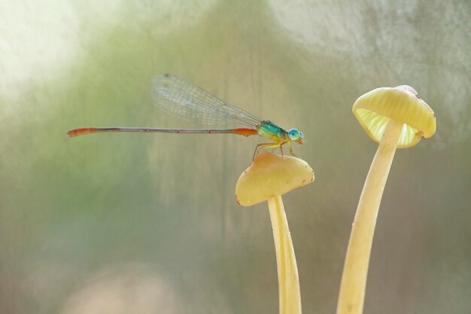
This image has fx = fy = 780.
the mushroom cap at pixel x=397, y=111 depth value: 11.5 centimeters
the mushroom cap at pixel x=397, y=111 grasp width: 1.3 centimeters
